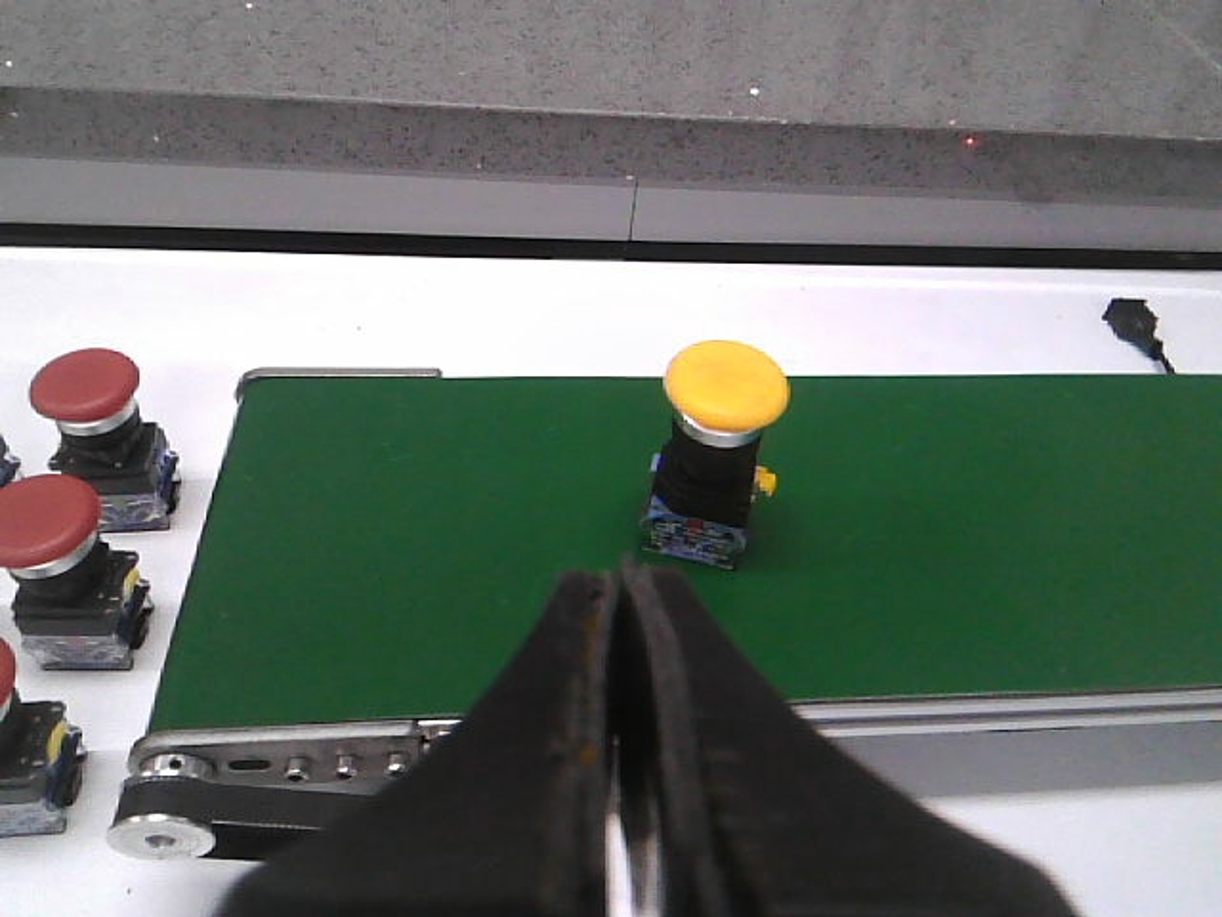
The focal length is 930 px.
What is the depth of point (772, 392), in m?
0.283
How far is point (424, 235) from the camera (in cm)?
55.8
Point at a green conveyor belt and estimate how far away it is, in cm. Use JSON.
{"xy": [995, 533], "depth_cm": 34.3}
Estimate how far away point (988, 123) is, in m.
0.525
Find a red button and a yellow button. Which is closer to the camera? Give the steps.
Red button: pixel (83, 386), depth ≈ 35.4 cm
Yellow button: pixel (722, 383), depth ≈ 28.4 cm
Compare the depths: 28.4 < 35.4
Answer: yellow button
